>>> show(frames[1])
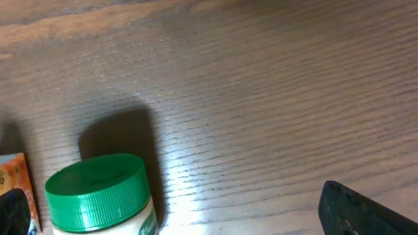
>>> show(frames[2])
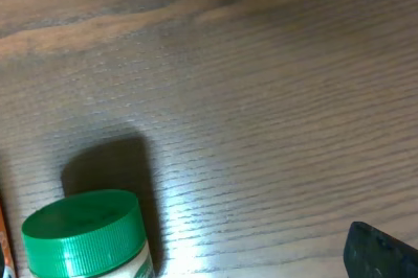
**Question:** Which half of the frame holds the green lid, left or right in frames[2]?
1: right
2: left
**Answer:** 2

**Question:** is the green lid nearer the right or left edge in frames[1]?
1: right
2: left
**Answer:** 2

